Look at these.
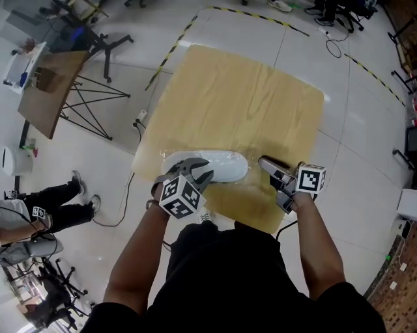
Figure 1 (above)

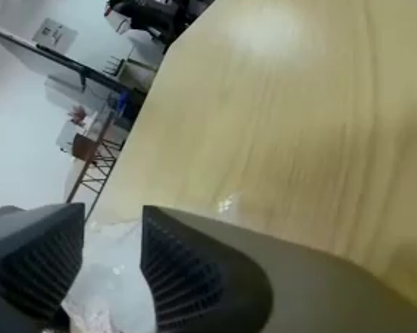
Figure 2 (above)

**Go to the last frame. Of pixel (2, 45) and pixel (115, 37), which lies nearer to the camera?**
pixel (2, 45)

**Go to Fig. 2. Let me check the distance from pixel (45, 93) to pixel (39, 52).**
2.13 meters

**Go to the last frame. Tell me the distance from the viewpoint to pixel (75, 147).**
1.32 meters

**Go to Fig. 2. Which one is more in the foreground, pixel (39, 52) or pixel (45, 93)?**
pixel (39, 52)

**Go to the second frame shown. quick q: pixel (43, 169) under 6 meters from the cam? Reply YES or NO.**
YES

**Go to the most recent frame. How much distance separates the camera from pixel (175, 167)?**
0.27 meters

